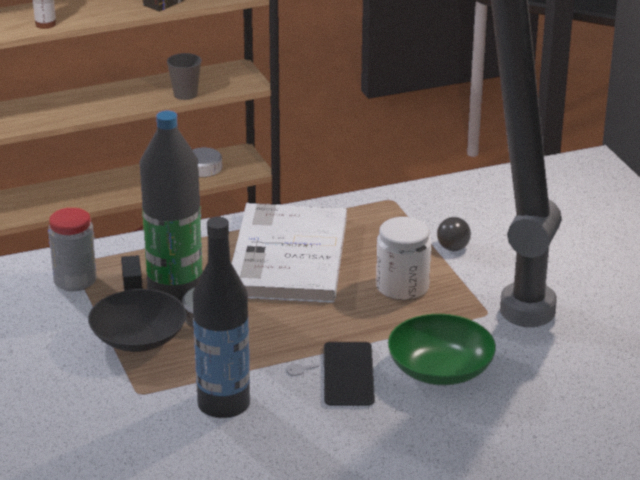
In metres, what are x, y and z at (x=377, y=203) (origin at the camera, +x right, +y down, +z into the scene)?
(0.098, -0.062, 2.884)

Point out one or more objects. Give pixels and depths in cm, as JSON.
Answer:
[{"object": "bowl", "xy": [137, 319], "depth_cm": 257.9}]

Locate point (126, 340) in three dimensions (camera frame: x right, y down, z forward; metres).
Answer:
(-0.290, 0.151, 2.534)

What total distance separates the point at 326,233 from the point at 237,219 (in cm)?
17.2

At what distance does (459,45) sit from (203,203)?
3.114 ft

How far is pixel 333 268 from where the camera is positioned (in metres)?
2.667

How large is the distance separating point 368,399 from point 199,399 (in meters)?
0.240

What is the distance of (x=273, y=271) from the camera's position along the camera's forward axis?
104.68 inches

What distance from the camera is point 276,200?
3.875 meters

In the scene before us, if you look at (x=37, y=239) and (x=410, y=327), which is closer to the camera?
(x=410, y=327)

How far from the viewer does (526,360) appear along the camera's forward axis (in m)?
2.501

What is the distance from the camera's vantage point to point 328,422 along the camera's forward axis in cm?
237.5

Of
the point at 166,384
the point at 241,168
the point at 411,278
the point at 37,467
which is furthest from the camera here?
the point at 241,168

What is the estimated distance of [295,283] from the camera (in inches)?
103.55

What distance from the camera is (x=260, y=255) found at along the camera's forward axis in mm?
2698

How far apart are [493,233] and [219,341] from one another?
667 millimetres

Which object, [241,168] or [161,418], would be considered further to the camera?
[241,168]

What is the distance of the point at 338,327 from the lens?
2.571 metres
